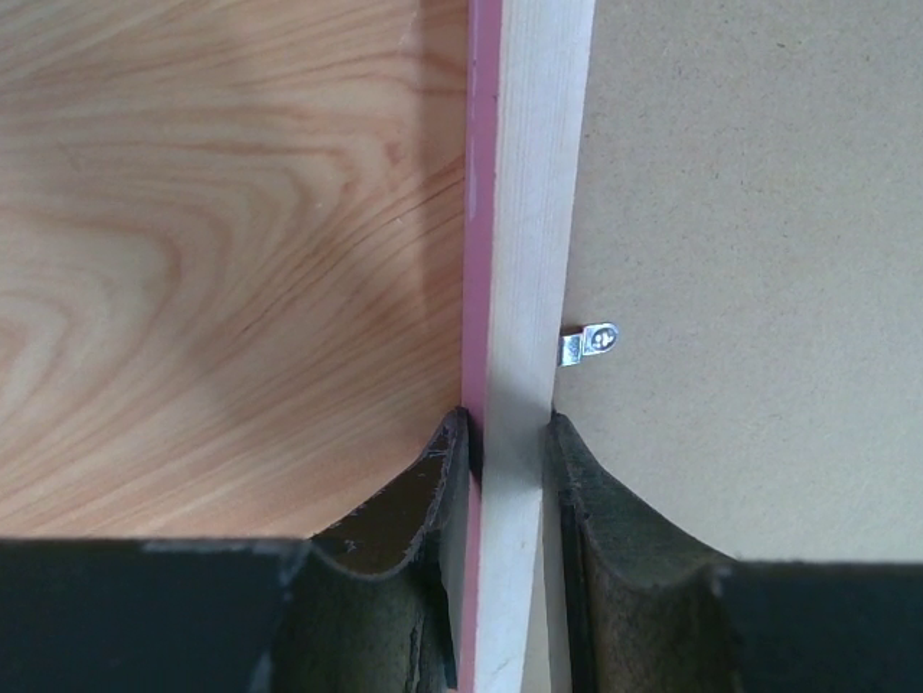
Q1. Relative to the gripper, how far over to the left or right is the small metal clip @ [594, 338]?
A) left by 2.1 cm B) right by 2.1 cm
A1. B)

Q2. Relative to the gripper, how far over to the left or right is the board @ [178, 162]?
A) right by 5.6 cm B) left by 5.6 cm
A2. B)

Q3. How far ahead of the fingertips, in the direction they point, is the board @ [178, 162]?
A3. 1.1 cm.

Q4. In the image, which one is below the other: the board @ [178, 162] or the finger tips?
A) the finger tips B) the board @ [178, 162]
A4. A)

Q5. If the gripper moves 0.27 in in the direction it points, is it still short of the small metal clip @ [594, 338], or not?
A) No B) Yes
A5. B)

